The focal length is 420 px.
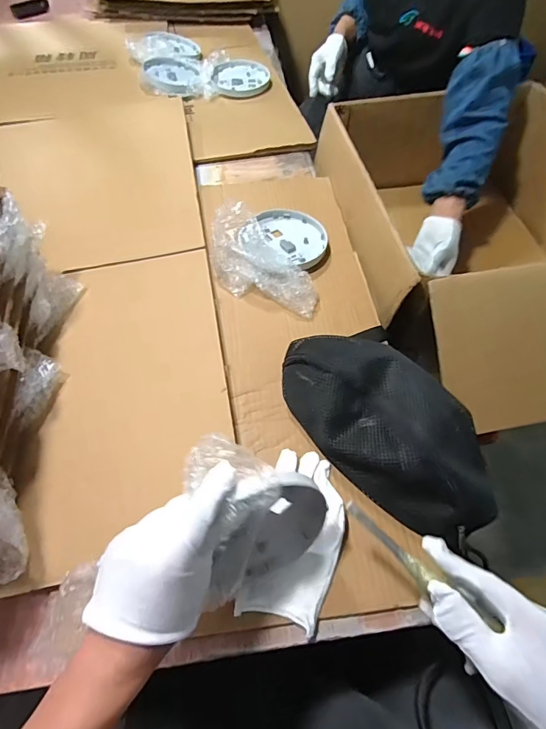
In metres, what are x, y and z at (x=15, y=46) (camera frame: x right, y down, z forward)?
(-0.621, -0.769, 0.985)

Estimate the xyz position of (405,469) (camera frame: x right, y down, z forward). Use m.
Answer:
(0.134, 0.106, 0.433)

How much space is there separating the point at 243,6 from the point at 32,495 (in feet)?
4.25

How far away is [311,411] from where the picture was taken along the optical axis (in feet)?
1.59

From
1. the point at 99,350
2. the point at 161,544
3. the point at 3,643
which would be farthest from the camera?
the point at 99,350

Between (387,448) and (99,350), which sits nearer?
(387,448)

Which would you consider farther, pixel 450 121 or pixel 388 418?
pixel 450 121

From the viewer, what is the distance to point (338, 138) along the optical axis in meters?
0.74

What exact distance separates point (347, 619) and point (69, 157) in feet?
2.75

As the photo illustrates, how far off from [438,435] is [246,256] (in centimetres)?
34.9

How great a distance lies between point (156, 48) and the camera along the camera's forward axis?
3.044ft

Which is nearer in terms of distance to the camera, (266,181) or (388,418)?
(388,418)

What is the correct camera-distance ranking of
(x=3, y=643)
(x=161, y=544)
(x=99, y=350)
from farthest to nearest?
(x=99, y=350), (x=3, y=643), (x=161, y=544)

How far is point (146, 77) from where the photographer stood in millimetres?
896

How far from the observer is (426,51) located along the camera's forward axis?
819 mm

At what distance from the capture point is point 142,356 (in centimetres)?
53.6

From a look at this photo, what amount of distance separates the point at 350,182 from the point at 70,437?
0.58 metres

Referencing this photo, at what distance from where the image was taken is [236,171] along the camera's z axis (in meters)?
0.79

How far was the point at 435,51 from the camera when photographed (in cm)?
80.2

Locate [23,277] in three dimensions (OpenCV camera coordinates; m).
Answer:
(-0.308, -0.108, 0.511)

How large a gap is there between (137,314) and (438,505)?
42.8 centimetres

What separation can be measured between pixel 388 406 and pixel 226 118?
69.9cm

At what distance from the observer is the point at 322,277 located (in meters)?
0.64
